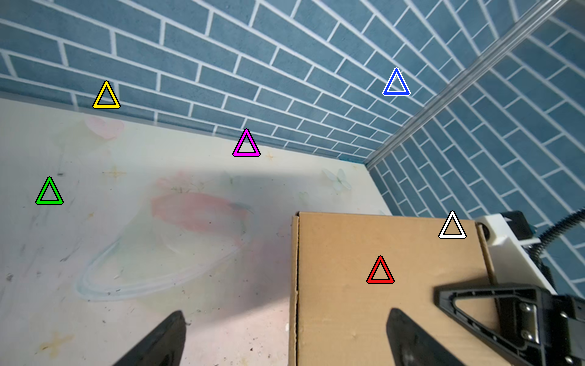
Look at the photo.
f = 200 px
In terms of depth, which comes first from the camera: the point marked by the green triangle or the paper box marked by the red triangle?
The paper box marked by the red triangle is closest.
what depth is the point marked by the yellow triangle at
38 cm from the camera.
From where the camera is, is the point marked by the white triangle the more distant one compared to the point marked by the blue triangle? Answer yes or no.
no
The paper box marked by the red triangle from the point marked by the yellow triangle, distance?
Just about 52 cm.
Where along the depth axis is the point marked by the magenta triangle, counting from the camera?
It's 53 cm away.
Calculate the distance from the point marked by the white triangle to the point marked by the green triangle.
My estimate is 51 cm.
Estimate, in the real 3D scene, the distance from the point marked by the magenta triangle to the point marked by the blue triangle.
Somewhere around 44 cm.
